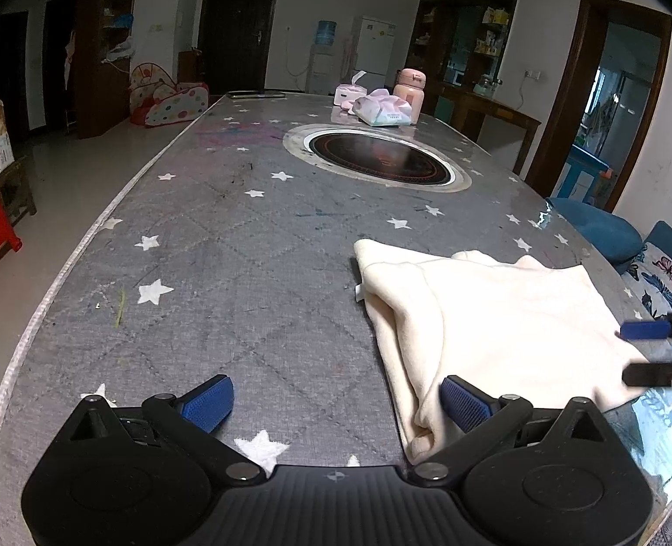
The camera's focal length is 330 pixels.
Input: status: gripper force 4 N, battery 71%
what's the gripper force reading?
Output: The gripper force is 4 N.
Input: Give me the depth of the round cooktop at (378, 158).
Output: about 0.497 m
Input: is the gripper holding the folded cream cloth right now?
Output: No, it's not gripped.
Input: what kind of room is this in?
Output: It's indoors in what looks like a home, with a fridge and water dispenser at the back.
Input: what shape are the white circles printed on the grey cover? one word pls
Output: Stars
